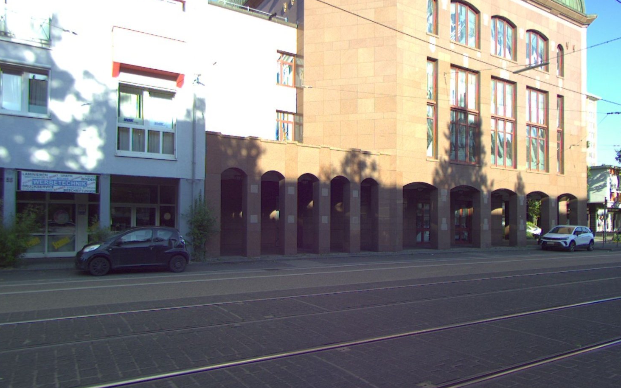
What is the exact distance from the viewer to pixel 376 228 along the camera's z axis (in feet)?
69.6

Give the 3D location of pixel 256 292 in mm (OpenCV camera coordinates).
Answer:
(-1317, 2280, 9968)

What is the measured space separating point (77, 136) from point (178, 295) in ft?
26.4

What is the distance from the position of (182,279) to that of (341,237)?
30.5ft

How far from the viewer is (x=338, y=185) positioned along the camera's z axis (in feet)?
78.0

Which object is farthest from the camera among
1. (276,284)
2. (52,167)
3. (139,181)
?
(139,181)

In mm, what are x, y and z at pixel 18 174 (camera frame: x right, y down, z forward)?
(-9402, -598, 13216)

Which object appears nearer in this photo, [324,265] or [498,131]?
[324,265]

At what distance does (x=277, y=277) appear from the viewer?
42.1 feet

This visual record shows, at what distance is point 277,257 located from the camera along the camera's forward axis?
59.0 ft

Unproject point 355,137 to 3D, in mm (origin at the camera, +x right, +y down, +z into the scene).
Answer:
(2326, -2845, 22138)

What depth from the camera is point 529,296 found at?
8.73 m

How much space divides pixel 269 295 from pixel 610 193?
5477cm

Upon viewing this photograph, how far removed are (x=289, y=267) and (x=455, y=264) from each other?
660 centimetres

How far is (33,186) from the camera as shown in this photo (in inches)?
527

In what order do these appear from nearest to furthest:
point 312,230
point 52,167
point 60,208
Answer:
point 52,167 < point 60,208 < point 312,230

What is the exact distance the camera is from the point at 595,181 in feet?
164

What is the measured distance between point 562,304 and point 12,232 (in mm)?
14750

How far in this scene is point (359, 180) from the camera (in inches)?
815

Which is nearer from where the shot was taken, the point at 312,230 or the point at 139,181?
the point at 139,181

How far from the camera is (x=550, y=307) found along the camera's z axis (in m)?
7.65

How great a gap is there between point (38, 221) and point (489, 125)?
82.2 feet

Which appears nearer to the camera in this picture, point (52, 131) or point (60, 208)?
point (52, 131)
